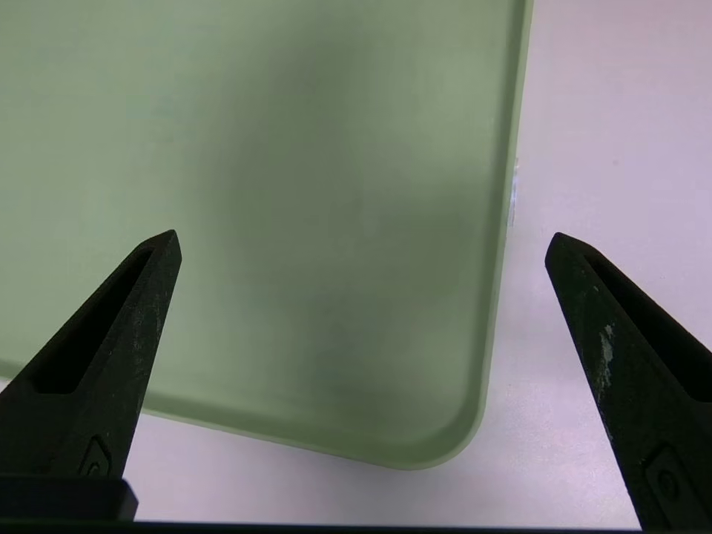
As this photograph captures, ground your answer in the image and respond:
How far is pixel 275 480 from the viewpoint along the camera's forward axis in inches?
9.35

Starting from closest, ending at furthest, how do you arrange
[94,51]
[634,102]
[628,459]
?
[628,459] → [634,102] → [94,51]

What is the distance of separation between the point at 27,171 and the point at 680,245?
32.9cm

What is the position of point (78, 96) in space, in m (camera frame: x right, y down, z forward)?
(-0.154, -0.095, 0.256)

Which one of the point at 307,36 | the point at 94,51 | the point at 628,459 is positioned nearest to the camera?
the point at 628,459

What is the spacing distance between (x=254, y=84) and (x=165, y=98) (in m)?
0.050

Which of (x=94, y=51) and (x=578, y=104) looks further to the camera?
(x=94, y=51)

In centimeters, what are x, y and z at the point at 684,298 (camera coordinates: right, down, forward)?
(13.2, 1.3, 20.3)

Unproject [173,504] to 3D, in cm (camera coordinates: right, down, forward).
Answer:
(-9.8, 12.8, 24.9)

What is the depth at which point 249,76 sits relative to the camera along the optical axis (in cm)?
23.6

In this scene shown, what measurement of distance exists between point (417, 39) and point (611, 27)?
0.080 metres

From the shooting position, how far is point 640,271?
0.206 meters

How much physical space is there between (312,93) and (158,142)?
0.086m

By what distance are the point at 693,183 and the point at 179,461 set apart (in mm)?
271

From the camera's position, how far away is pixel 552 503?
0.212m

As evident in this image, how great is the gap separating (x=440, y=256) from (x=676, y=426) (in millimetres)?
148

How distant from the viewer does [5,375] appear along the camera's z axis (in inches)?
10.37

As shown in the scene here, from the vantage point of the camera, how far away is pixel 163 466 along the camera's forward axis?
250 mm

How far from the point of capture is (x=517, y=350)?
0.708 ft

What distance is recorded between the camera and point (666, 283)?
204 mm

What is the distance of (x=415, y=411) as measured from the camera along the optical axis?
222mm

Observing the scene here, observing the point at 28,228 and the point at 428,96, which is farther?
the point at 28,228

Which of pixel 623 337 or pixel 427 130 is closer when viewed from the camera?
pixel 623 337
